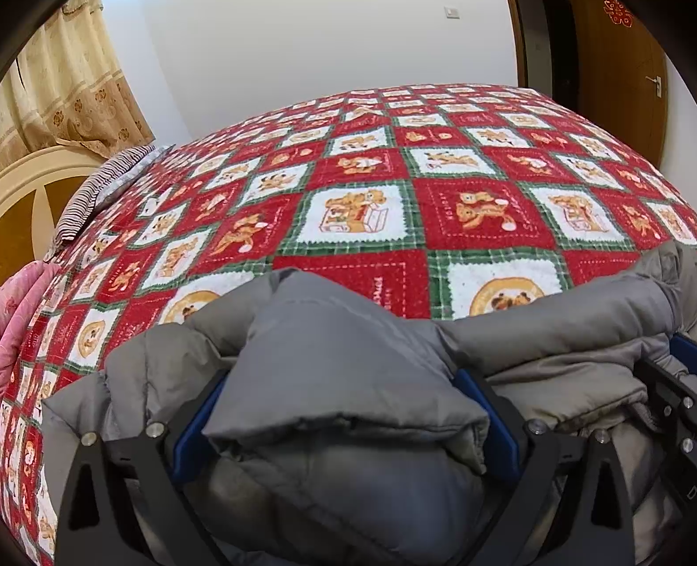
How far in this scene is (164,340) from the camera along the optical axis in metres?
0.11

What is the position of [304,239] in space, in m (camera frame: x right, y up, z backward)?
(-0.030, 0.030, -0.184)

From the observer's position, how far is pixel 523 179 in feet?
0.66

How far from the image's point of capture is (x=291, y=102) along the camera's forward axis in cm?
149.4

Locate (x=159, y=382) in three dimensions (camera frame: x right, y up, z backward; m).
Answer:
(-0.086, -0.045, -0.095)

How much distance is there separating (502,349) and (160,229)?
40.0cm

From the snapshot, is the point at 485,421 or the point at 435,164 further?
the point at 435,164

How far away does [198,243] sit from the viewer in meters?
0.24

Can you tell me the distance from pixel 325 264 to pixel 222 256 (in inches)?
3.70

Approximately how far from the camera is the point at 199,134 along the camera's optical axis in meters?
1.63

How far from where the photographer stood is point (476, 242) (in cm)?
15.2

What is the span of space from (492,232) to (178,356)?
0.19 m

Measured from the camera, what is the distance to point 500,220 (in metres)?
0.16

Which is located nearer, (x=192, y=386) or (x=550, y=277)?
(x=192, y=386)

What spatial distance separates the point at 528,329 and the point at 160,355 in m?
0.16

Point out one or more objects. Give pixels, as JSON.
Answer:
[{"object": "striped pillow", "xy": [93, 191]}]

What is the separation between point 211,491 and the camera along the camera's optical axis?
2.46 inches

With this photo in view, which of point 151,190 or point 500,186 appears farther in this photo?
point 151,190
